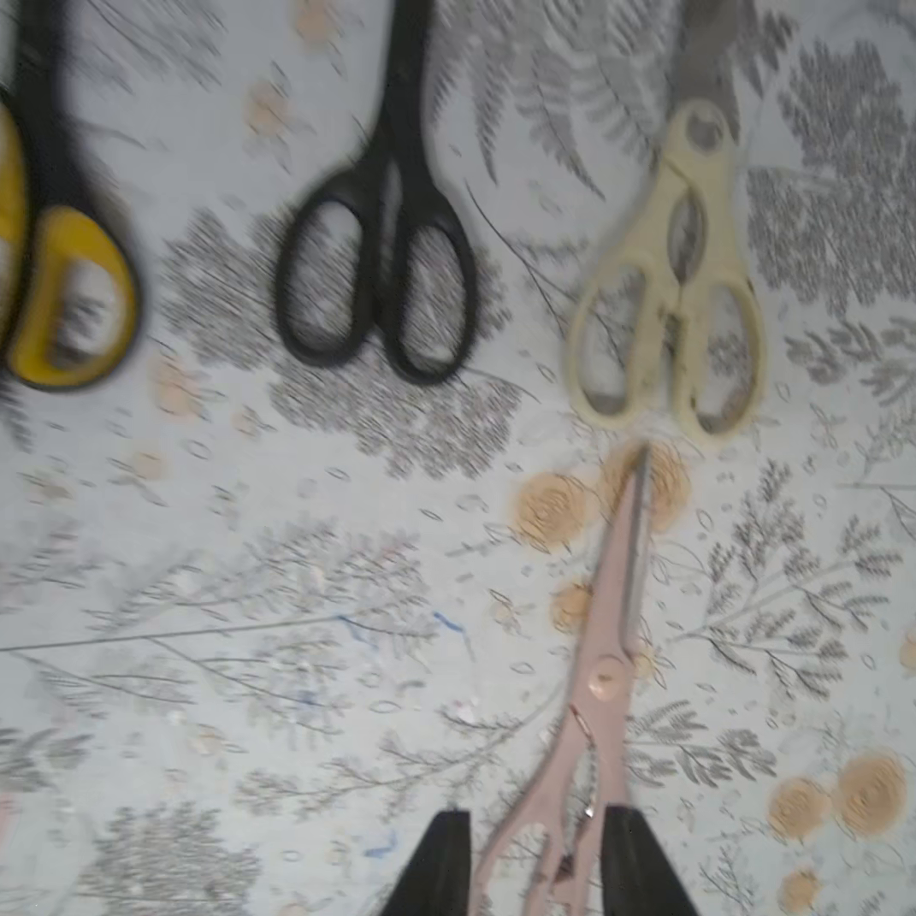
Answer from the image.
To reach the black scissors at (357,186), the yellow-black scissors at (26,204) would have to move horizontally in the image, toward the right.
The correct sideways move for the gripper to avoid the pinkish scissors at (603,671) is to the left.
